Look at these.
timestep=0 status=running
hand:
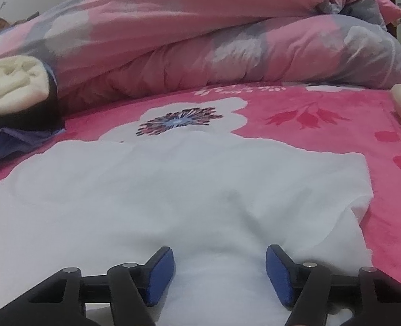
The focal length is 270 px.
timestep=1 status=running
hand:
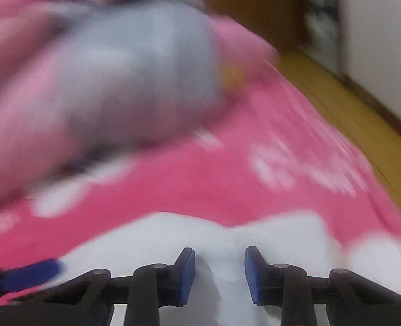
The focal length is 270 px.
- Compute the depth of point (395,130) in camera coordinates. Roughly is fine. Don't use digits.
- One hundred five centimetres.
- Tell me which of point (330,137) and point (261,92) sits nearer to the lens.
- Point (330,137).
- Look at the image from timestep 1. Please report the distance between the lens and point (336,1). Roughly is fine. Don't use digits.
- One hundred sixteen centimetres.
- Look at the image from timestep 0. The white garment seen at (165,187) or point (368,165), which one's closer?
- The white garment seen at (165,187).
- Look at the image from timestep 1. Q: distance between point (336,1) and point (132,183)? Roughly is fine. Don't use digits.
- One hundred forty-six centimetres.
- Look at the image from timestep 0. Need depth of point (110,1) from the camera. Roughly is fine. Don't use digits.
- Fifty-three centimetres.
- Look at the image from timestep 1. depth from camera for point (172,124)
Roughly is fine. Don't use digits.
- Thirty-eight centimetres.
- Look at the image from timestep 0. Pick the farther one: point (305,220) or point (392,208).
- Point (392,208).
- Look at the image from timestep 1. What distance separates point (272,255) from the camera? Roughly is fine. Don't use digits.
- Fourteen centimetres.
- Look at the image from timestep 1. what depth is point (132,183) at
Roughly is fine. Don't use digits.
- Thirty-six centimetres.
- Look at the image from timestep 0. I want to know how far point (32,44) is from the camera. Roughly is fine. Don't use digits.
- Fifty-four centimetres.
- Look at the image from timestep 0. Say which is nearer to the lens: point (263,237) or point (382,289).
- Point (382,289).
